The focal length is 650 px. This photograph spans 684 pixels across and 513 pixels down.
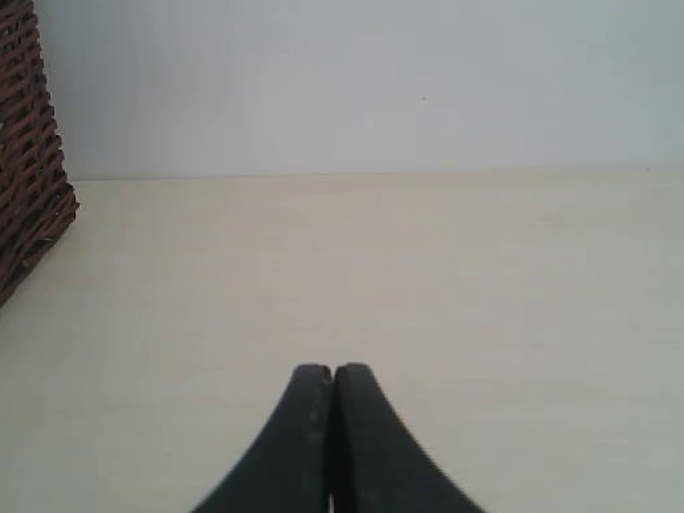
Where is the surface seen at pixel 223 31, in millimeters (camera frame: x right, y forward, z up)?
(-108, 588, 205)

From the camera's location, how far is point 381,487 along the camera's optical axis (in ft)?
0.258

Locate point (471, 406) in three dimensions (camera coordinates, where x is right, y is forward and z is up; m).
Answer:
(0.075, 0.387, -0.087)

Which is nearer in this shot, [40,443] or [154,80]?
[40,443]

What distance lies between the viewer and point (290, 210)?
60.1cm

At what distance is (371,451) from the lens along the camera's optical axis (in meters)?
0.087

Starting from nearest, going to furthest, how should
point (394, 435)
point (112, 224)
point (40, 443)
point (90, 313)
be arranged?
point (394, 435) → point (40, 443) → point (90, 313) → point (112, 224)

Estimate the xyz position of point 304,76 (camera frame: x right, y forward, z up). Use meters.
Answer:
(-0.036, 0.615, 0.172)

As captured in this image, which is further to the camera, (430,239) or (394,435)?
(430,239)

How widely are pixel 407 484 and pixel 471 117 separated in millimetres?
603

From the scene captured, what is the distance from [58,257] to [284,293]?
19.6cm

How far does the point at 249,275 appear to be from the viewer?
0.509m

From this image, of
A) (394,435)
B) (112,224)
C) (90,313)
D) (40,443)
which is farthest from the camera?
(112,224)

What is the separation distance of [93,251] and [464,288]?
304 mm

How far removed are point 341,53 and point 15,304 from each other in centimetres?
35.1

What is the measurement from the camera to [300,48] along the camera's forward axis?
600 mm

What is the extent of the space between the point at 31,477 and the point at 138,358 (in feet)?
0.324

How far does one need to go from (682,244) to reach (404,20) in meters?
0.304

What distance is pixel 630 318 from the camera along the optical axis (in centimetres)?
45.7

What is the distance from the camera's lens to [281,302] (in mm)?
476

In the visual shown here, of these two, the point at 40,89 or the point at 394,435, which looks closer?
the point at 394,435

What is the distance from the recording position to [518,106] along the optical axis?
64.2cm

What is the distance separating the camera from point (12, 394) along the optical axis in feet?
1.307
